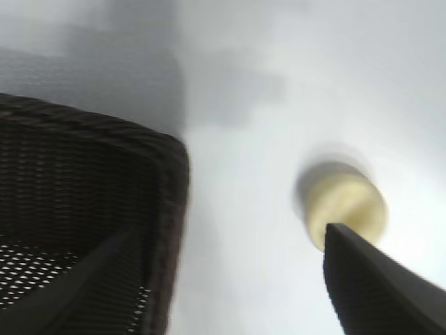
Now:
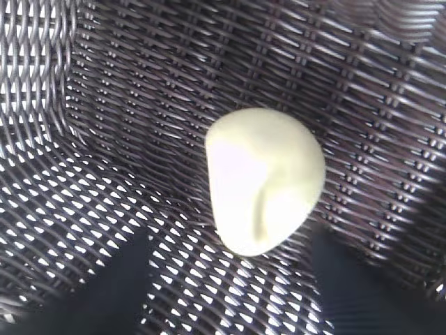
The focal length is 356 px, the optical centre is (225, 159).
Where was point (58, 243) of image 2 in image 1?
out of view
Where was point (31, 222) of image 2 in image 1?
out of view
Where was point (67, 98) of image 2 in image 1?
out of view
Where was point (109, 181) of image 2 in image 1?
out of view
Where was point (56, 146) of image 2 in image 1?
out of view
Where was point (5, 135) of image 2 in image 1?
out of view
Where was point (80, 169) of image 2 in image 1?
out of view
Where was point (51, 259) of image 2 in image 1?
out of view
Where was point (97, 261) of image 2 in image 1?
out of view
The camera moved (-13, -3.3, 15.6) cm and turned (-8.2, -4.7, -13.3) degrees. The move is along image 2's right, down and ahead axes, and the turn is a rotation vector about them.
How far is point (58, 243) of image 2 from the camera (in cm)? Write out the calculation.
Match in image 1: out of view, so can't triangulate
Depth by eye ≈ 17.5 cm
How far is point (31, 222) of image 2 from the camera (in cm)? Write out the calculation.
Match in image 1: out of view, so can't triangulate
Depth by eye ≈ 18.0 cm
